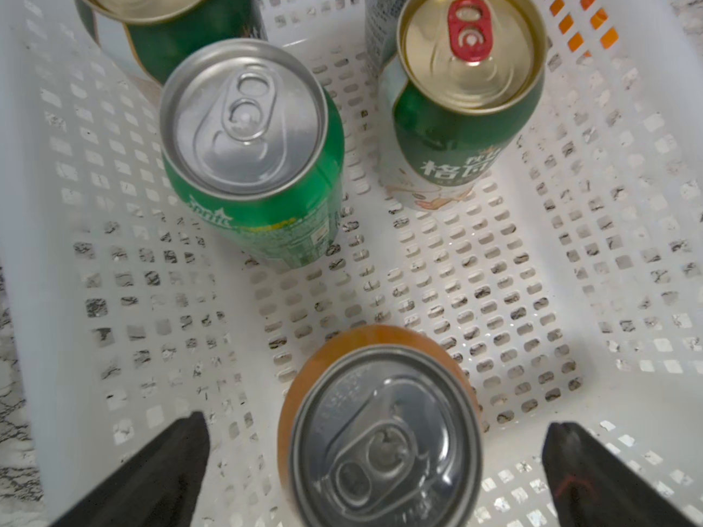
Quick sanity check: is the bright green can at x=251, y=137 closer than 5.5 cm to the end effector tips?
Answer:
Nope
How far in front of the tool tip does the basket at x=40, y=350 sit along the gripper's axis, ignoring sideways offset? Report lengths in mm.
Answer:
23
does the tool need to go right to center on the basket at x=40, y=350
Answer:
Nope
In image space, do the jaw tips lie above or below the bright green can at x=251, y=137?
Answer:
Below
